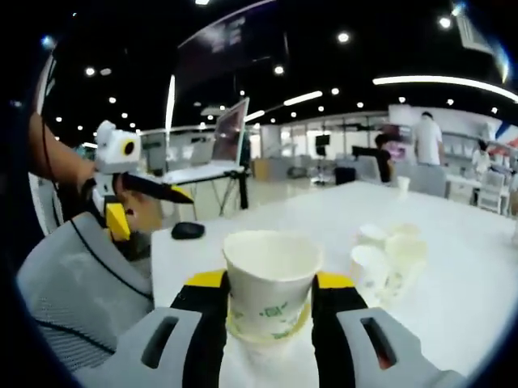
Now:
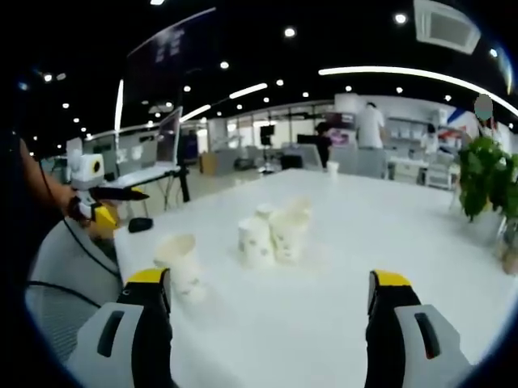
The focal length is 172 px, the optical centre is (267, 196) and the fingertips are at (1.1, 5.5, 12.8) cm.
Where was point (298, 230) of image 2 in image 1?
[417, 266]
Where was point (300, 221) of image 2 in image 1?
[419, 255]
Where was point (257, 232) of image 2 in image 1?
[377, 270]
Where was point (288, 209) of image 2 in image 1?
[399, 237]
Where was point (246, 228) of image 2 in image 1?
[362, 263]
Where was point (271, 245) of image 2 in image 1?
[384, 284]
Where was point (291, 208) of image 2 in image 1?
[402, 236]
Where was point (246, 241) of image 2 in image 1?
[362, 282]
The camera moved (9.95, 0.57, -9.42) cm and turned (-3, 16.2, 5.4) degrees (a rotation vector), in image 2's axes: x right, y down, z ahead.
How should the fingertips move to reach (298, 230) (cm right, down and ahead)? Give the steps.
Match in image 1: (417, 266)
Lens distortion: too large to triangulate
Depth ≈ 29.0 cm
Right of the camera ≈ 5.5 cm
Down from the camera ≈ 5.8 cm
From the fingertips = (right, down, depth) - fingertips = (5.5, 5.8, 29.0) - (1.1, 5.5, 12.8) = (4.4, 0.3, 16.2) cm
Would the fingertips close on that exact spot? no
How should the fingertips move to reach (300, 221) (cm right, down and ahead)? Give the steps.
Match in image 1: (419, 255)
Lens distortion: too large to triangulate
Depth ≈ 29.9 cm
Right of the camera ≈ 5.9 cm
Down from the camera ≈ 4.5 cm
From the fingertips = (right, down, depth) - fingertips = (5.9, 4.5, 29.9) - (1.1, 5.5, 12.8) = (4.8, -1.0, 17.1) cm
Would the fingertips close on that exact spot? no
